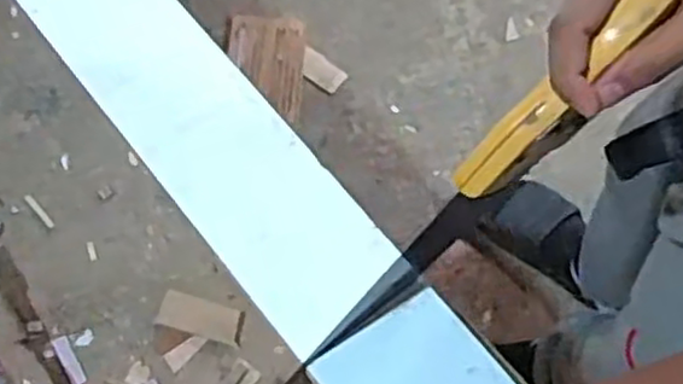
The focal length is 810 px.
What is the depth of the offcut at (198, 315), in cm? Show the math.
Edge pixels: (160, 305), (240, 331)
Real span: about 12.7 cm
Apparent span = sqrt((240 - 160)^2 + (331 - 305)^2) = 84 px
Distance = focal length * real span / apparent span = 810 * 12.7 / 84 = 122.5 cm
